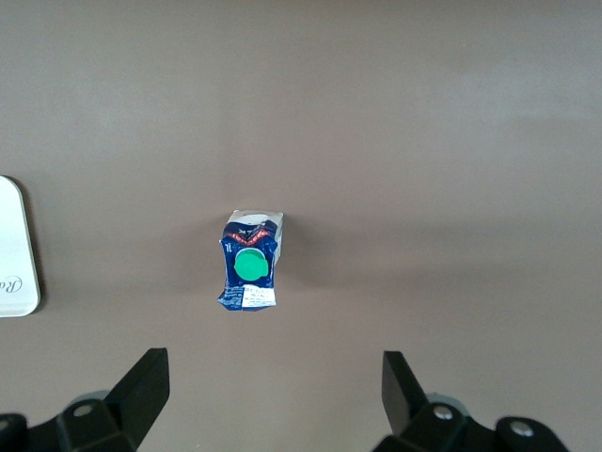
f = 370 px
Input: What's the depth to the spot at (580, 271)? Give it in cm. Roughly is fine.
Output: ~60 centimetres.
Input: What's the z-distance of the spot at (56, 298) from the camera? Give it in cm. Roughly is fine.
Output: ~57 centimetres.
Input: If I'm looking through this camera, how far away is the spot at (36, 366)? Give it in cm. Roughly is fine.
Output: ~60 centimetres.
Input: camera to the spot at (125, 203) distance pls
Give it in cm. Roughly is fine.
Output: ~55 centimetres.
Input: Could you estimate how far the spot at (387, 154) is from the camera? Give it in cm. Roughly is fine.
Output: ~55 centimetres.
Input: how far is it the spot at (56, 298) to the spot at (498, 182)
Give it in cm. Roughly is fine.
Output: ~72 centimetres.
